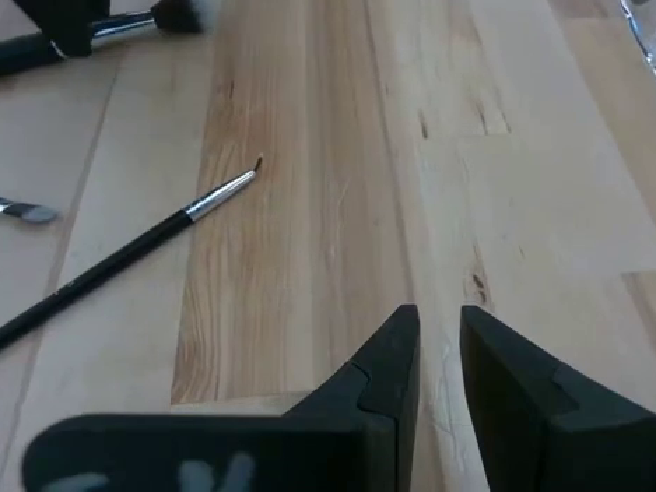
end effector to the brush at 150,241 axial: 5.7 cm
the brush at 150,241 lateral offset: Left 9.8 cm
